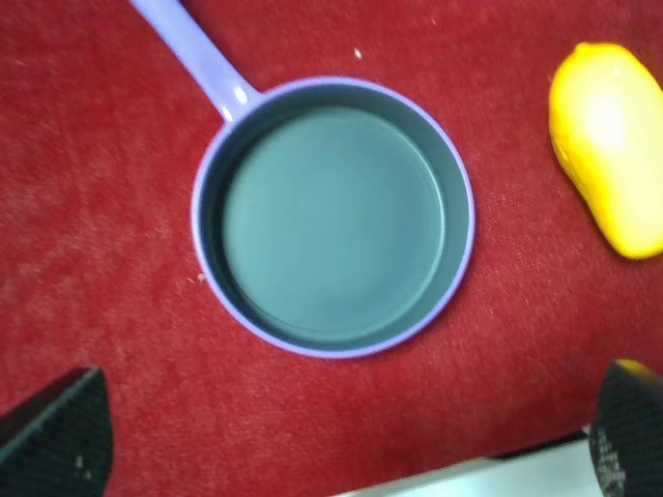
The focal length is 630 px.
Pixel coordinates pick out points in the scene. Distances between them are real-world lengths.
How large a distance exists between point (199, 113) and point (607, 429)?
29.4 centimetres

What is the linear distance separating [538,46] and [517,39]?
0.044ft

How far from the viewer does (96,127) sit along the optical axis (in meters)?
0.347

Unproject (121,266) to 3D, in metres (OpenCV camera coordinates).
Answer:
(-0.114, 0.011, 0.344)

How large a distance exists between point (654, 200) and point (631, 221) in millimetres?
15

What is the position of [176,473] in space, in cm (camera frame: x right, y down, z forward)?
(-8.3, 12.3, 34.2)

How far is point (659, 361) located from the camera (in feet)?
1.247

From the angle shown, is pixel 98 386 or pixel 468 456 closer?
pixel 98 386

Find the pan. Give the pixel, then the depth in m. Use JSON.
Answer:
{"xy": [334, 216], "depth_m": 0.358}

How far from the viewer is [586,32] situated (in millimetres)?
387

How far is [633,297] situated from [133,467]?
0.302 meters

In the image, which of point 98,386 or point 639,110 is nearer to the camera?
point 98,386

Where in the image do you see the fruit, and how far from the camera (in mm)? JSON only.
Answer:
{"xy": [611, 145], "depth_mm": 332}

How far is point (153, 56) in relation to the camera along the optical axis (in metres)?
0.353

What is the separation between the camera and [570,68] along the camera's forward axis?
0.347 meters

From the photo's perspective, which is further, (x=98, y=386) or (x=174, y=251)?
(x=174, y=251)

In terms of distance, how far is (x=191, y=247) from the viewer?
0.350 metres

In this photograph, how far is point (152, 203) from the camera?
34.8 centimetres

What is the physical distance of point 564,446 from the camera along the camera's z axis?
37.0 cm
